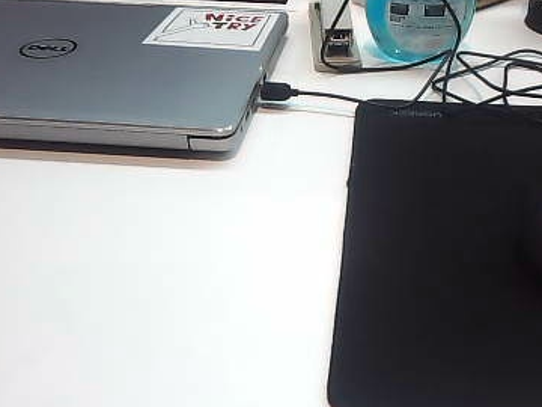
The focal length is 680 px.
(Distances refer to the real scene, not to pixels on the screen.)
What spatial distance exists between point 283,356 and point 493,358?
8.7 cm

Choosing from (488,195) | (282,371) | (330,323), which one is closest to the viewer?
(282,371)

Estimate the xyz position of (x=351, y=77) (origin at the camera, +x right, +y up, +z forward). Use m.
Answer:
(0.062, 0.097, 0.526)

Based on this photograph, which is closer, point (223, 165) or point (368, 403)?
point (368, 403)

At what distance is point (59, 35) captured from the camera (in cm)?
55.3

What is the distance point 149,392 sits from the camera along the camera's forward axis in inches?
10.81

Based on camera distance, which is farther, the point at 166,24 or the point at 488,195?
the point at 166,24

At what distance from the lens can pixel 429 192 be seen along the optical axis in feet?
1.249

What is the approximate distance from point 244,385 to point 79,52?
334 mm

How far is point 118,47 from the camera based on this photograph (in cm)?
52.8

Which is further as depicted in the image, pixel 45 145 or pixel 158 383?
pixel 45 145

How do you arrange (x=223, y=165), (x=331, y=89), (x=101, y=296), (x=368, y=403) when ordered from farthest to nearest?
(x=331, y=89) > (x=223, y=165) > (x=101, y=296) > (x=368, y=403)

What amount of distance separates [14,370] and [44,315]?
0.032 m

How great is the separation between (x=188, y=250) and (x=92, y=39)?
0.257m

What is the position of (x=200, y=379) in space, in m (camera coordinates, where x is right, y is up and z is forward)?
(-0.028, -0.071, 0.279)

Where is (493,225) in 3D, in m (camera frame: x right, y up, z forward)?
(0.117, -0.011, 0.350)

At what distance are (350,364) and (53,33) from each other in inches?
15.54

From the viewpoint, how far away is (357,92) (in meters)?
0.504

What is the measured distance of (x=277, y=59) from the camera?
1.829 ft

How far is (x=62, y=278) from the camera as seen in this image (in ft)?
1.110

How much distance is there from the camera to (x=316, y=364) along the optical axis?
0.281 meters

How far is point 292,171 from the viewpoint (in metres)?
0.413

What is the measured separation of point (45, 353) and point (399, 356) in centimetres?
14.7
